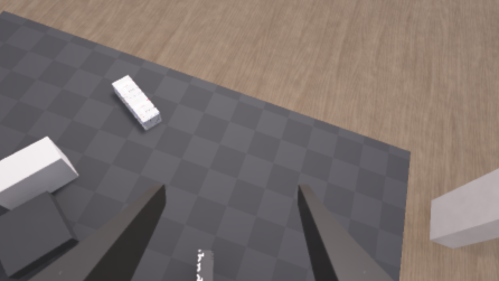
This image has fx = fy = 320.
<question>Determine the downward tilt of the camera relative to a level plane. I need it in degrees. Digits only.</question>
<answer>62</answer>
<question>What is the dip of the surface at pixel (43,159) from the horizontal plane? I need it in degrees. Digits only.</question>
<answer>1</answer>
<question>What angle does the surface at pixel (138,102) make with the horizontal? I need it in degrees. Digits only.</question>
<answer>1</answer>
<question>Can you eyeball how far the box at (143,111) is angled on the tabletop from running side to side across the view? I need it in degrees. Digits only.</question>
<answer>49</answer>
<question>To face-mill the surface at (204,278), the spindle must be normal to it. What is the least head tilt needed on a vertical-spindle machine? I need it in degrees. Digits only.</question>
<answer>0</answer>
